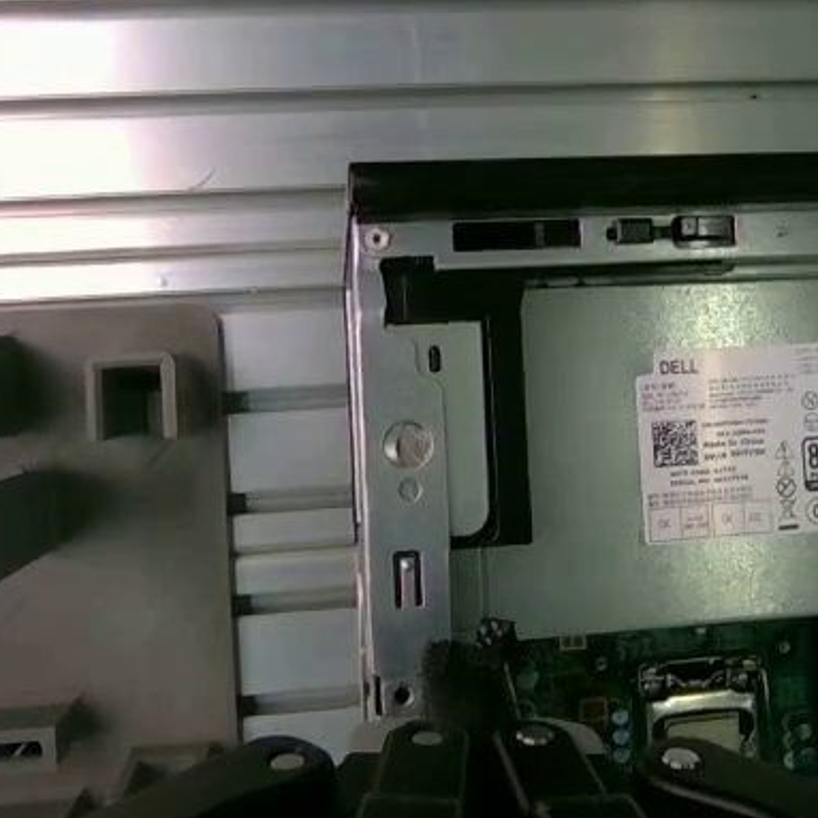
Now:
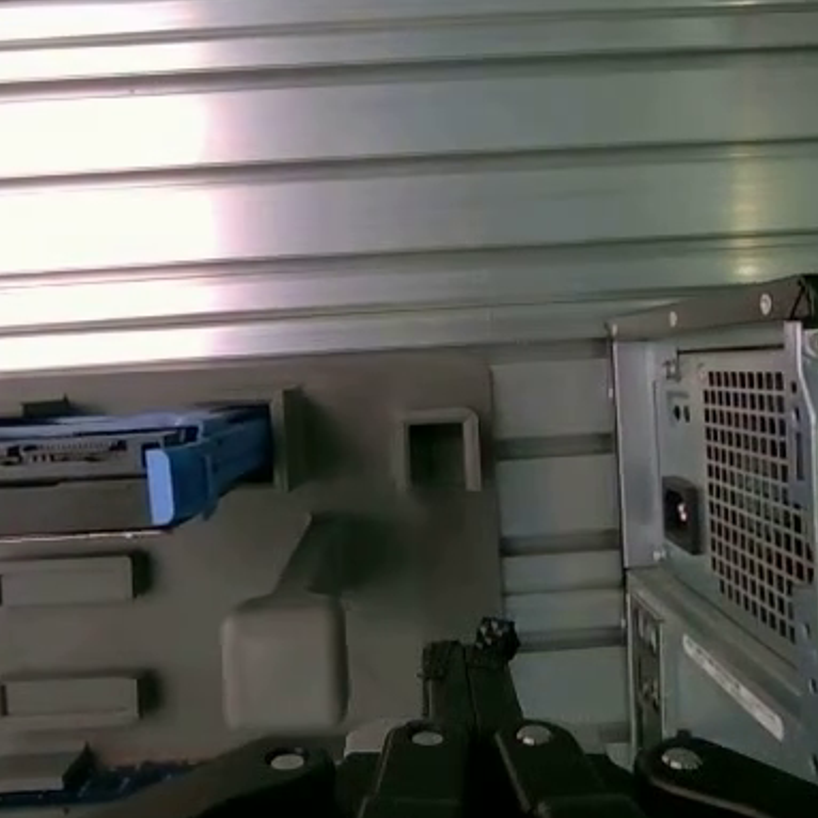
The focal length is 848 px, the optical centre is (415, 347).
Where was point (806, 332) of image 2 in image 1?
[361, 227]
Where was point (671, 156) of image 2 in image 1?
[415, 101]
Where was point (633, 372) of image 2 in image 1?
hidden
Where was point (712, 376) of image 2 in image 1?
hidden
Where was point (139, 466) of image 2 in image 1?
out of view
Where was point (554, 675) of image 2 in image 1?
[288, 639]
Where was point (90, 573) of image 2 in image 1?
out of view
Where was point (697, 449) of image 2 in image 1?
hidden
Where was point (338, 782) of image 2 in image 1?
on the gripper
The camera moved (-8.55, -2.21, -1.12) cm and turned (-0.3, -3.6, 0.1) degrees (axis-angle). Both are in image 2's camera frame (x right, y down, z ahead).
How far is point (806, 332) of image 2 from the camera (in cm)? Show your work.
In image 1: (361, 227)
Lens distortion: small
With the camera's turn undone = (361, 227) rotated by (0.3, 3.6, -0.1) degrees = (414, 223)
Disparity in x = 414 - 806 = -392 px
Pixels from centre = 414 - 415 = -1 px
Depth = (focal length · move right - pixels from centre · move ahead) / disparity = (848 · (-8.55) - (-1) · (-1.12)) / (-392) = (-7250.4 - 1.12) / (-392) = -7251.52 / (-392) = 18.5 cm
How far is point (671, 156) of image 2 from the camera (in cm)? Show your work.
In image 1: (415, 101)
Lens distortion: small
With the camera's turn undone = (415, 101) rotated by (0.3, 3.6, -0.1) degrees = (468, 96)
Disparity in x = 468 - 671 = -203 px
Pixels from centre = 468 - 415 = 53 px
Depth = (focal length · move right - pixels from centre · move ahead) / disparity = (848 · (-8.55) - 53 · (-1.12)) / (-203) = (-7250.4 - (-59.36)) / (-203) = -7191.04 / (-203) = 35.4 cm
